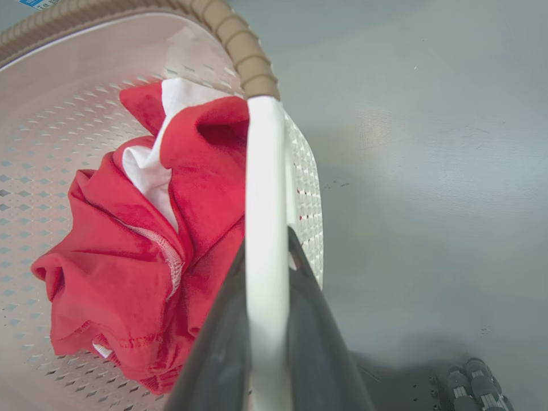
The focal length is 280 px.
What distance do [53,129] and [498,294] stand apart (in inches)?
18.60

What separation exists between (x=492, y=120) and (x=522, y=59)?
0.215 feet

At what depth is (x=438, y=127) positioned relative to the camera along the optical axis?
0.308 m

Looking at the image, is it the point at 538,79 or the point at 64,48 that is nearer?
the point at 64,48

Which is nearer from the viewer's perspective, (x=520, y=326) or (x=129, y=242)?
(x=129, y=242)

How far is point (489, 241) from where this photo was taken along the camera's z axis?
29.1 cm

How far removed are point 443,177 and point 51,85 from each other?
37.2cm

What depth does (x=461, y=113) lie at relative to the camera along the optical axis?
300 mm

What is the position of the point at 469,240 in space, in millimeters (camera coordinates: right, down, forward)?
(217, 38, 298)

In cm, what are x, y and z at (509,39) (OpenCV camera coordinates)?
(24.4, -17.3, 28.2)

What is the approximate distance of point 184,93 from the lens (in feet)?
0.574

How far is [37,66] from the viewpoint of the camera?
193mm

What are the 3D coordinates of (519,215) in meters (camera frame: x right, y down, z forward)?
(0.260, 0.010, 0.281)

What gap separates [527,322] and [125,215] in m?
0.406

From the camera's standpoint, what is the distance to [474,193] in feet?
0.971

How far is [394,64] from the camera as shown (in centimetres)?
32.2

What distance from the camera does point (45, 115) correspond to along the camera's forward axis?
23.9cm

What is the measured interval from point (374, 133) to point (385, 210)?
0.092 metres

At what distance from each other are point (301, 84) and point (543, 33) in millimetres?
254

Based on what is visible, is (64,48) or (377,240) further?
(377,240)

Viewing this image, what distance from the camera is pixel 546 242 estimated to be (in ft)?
0.890
